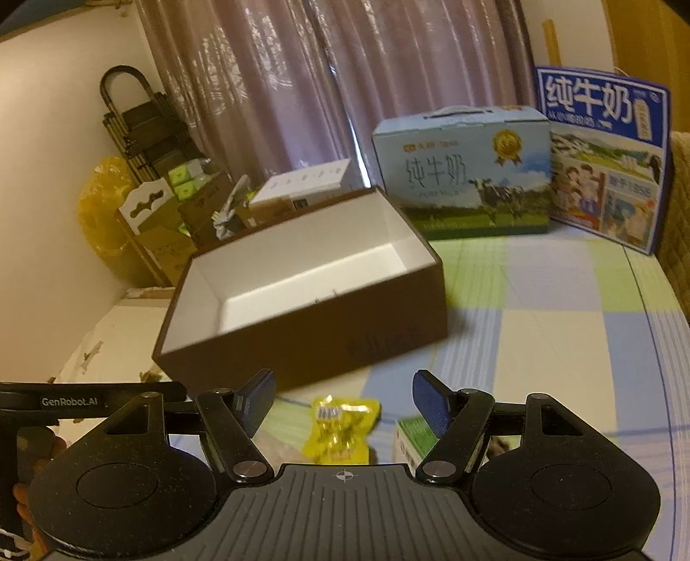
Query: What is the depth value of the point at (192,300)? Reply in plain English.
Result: From where the picture was taken, the point at (192,300) is about 470 mm away.
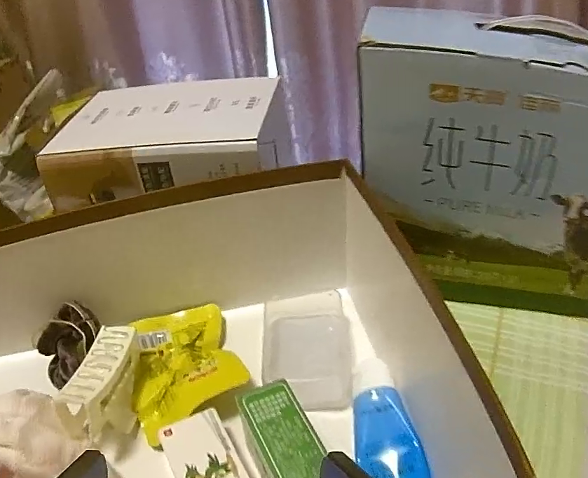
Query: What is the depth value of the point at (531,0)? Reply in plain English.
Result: From where the picture was taken, the point at (531,0) is about 1038 mm away.
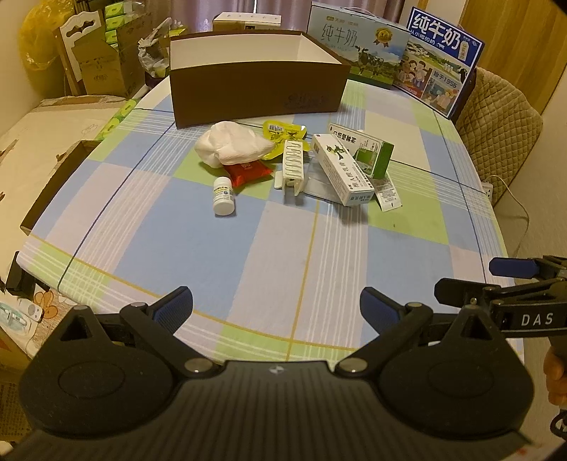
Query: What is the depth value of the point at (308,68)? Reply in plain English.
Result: From where the picture was taken, the point at (308,68) is about 419 mm away.
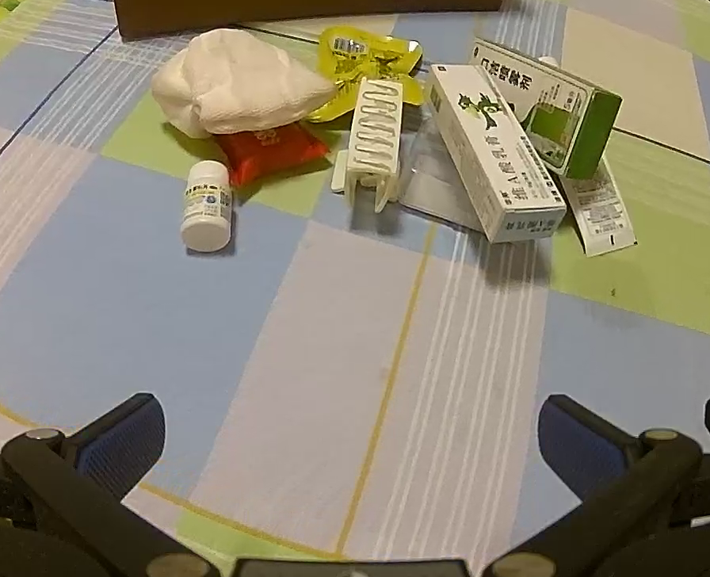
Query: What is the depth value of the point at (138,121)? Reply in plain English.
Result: From where the picture was taken, the point at (138,121) is about 371 mm away.
